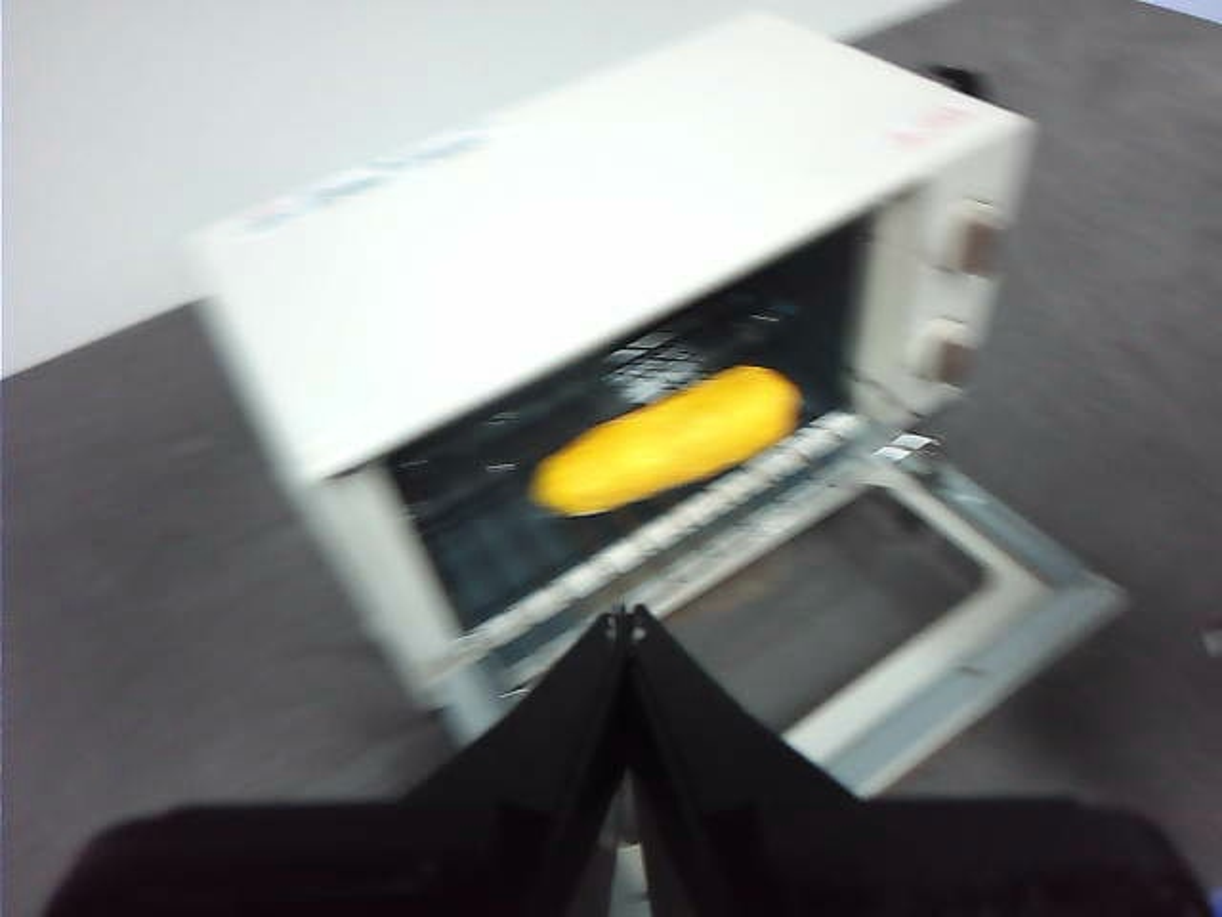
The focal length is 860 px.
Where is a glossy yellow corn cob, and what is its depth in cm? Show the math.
Pixel: (684, 438)
Edge pixels: (649, 405), (683, 484)
Size in pixels = √((683 − 649)² + (484 − 405)²) = 86 px
Actual size ≈ 4.3 cm
Depth = focal length × actual size ÷ size in pixels = 860 × 4.3 ÷ 86 = 43.0 cm
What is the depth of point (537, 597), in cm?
44.2
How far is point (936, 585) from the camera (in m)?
0.47
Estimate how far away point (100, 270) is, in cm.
72.0
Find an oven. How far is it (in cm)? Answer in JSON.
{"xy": [749, 195], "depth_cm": 39.1}
